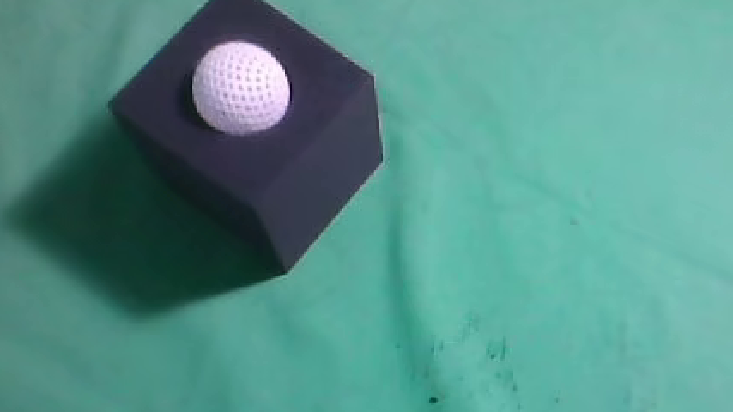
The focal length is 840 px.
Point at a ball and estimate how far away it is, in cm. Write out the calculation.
Position in the image: (237, 86)
Edges: (193, 88), (289, 88)
Size in the image = 289 − 193 = 96 px
True size ≈ 3.9 cm
Distance from the camera = focal length × true size ÷ size in the image = 840 × 3.9 ÷ 96 = 34.1 cm
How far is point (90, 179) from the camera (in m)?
0.435
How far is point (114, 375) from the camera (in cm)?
40.7
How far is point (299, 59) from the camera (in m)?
0.364
